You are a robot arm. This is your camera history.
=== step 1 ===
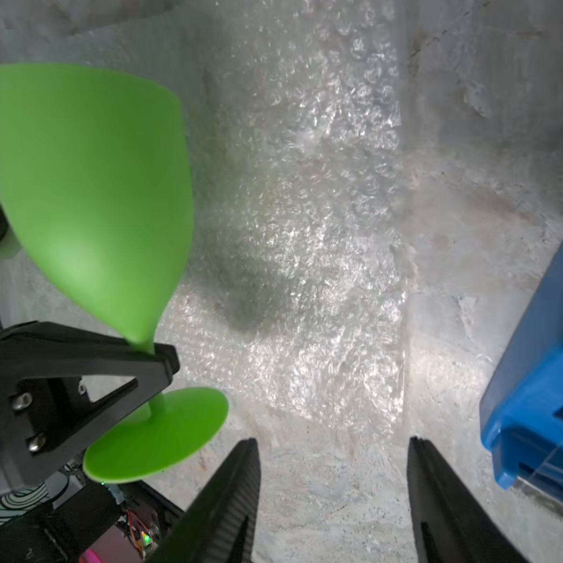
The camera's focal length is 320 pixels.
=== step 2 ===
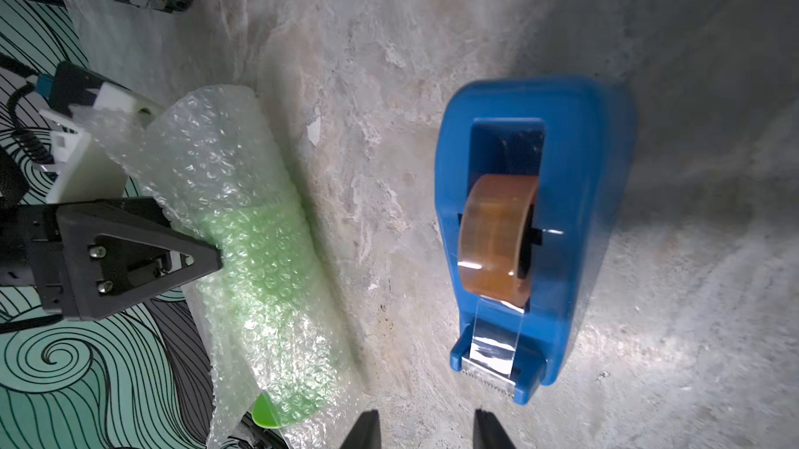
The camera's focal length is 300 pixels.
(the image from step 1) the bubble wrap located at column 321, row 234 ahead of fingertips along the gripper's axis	117 millimetres
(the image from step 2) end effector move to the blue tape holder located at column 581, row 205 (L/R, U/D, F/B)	right by 44 millimetres, up by 64 millimetres, forward by 17 millimetres
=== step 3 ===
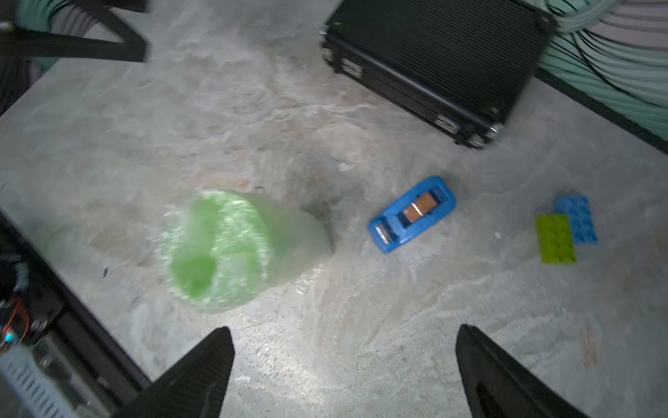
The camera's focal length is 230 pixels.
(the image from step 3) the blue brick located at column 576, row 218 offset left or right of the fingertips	right by 341 millimetres
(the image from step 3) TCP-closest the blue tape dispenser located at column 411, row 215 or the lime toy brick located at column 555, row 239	the blue tape dispenser
